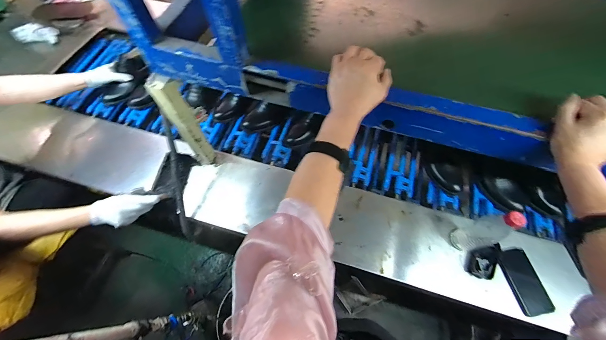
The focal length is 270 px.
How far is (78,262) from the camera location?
1.20m

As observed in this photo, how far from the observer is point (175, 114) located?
63.9 cm

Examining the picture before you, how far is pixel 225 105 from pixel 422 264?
80.4cm

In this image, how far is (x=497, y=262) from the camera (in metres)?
0.72

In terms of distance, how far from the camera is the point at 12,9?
4.087 ft

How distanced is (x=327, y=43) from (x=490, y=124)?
14.88 inches

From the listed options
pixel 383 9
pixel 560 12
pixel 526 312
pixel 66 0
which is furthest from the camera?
pixel 66 0

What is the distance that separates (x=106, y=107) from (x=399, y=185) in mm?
1086

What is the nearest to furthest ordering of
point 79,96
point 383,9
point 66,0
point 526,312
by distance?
1. point 383,9
2. point 526,312
3. point 79,96
4. point 66,0

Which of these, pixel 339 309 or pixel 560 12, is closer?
pixel 560 12

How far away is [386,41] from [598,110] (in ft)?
1.18

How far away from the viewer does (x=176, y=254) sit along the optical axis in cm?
137.3

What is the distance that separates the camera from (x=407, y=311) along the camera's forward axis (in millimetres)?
1264

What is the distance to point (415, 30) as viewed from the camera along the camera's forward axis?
0.54 metres

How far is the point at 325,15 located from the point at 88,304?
1.53m

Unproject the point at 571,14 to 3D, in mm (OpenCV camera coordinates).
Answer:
(807, -468, 806)

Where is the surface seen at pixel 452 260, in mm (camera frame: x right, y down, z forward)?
(411, 247, 733)

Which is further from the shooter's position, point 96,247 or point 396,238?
point 96,247

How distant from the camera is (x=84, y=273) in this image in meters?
1.21

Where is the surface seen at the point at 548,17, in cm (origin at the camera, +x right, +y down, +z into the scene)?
(80.2, -49.8, 87.2)

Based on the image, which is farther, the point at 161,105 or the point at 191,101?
the point at 191,101

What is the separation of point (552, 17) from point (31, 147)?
5.999ft

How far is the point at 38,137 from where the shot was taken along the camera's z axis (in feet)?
3.17
